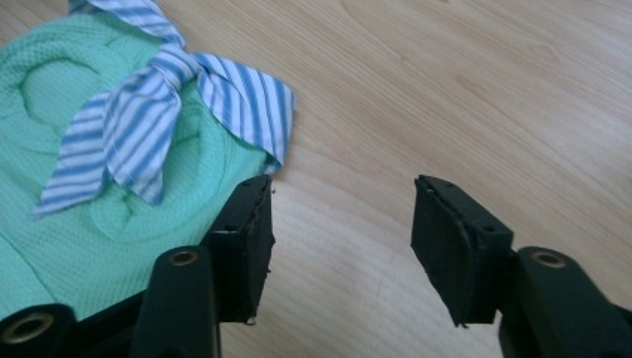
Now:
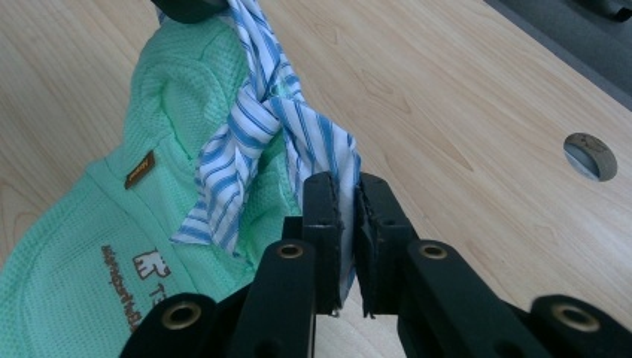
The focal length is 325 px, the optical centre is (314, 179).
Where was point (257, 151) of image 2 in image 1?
moved
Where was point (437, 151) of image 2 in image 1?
out of view
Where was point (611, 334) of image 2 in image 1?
on the gripper
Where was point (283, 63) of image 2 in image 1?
moved
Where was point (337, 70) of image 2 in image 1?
out of view
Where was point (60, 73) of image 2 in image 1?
out of view
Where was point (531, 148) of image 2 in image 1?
out of view
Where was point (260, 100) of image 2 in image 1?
moved
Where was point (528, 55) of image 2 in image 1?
out of view
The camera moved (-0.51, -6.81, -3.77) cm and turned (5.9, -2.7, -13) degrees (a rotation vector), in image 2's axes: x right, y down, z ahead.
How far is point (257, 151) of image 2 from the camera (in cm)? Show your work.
In image 1: it moved, so can't triangulate
Depth ≈ 10.4 cm
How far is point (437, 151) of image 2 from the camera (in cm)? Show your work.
In image 1: out of view, so can't triangulate
Depth ≈ 26.9 cm
